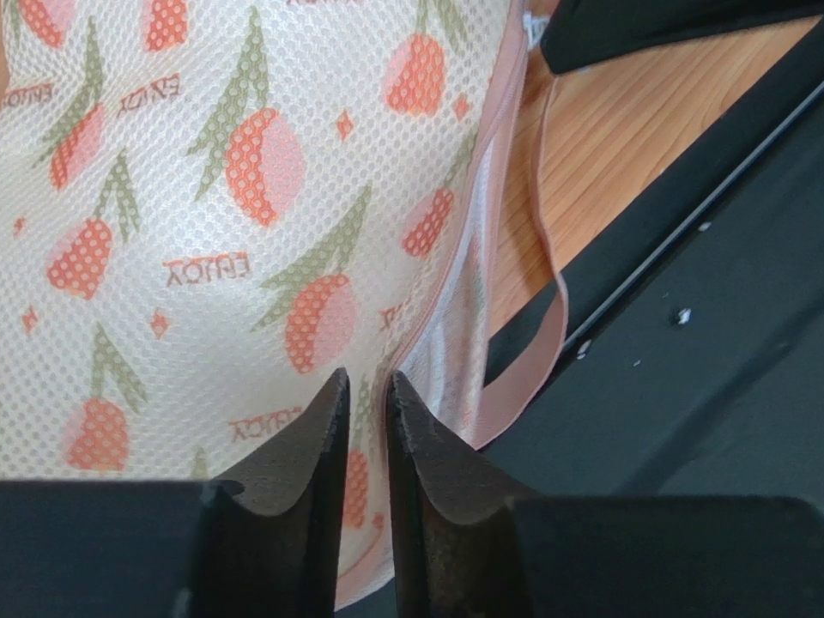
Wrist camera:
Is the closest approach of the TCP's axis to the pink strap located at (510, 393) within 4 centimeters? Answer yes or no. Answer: no
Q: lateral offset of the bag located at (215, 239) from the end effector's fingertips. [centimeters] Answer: left 4.3
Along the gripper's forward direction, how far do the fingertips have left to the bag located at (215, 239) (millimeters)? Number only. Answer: 35
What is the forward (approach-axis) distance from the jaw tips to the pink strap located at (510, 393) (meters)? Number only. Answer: 0.035
